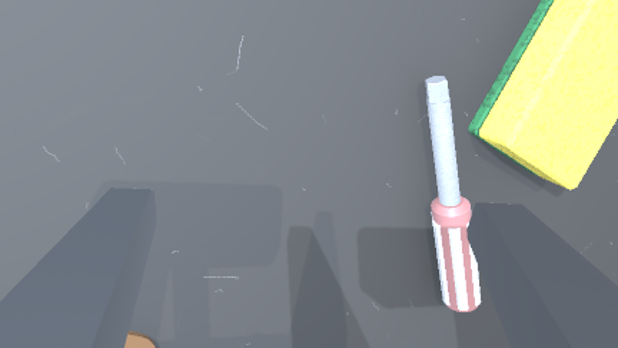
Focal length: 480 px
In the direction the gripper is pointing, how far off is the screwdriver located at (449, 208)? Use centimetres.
It's 11.3 centimetres.
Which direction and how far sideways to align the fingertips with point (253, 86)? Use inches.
0.6 inches left.
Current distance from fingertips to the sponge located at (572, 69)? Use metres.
About 0.199 metres.
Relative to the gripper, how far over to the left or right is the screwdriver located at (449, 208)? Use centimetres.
8.2 centimetres right, approximately.
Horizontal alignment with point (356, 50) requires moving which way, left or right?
Right, as far as I can tell.
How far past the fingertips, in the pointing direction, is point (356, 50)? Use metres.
Close to 0.125 metres.
